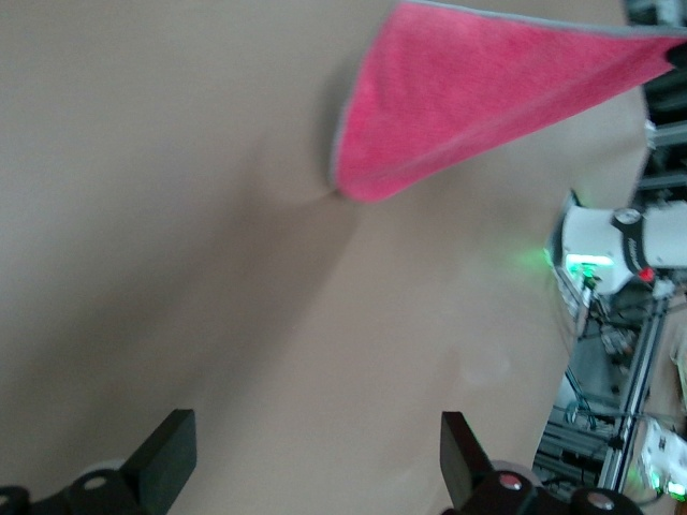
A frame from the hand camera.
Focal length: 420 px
Operator: Please verify whether the lens is less than 30 centimetres from the point at (529, 449).
(a) No
(b) Yes
Robot: a
Operator: How far off is the point at (59, 435) from whoever took this picture?
(a) 30.9 centimetres
(b) 65.8 centimetres
(c) 140.1 centimetres
(d) 298.4 centimetres
Robot: a
Operator: Please estimate how far the point at (177, 343) lies from the point at (529, 449).
(a) 72.6 centimetres
(b) 133.1 centimetres
Robot: a
